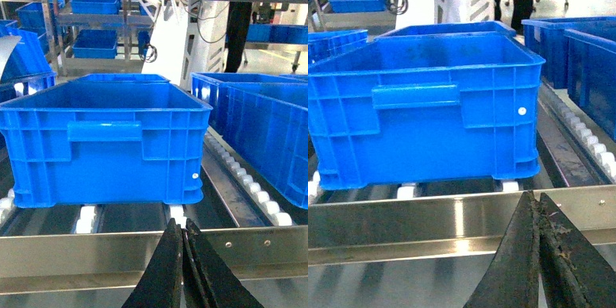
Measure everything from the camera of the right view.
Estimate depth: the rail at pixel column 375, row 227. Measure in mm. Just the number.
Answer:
403
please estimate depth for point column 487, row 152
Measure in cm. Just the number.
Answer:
42.2
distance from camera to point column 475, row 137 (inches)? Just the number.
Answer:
16.3
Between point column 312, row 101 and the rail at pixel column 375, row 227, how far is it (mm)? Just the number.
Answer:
173
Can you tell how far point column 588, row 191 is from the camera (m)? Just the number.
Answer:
0.385
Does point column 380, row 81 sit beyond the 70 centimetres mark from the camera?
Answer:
No
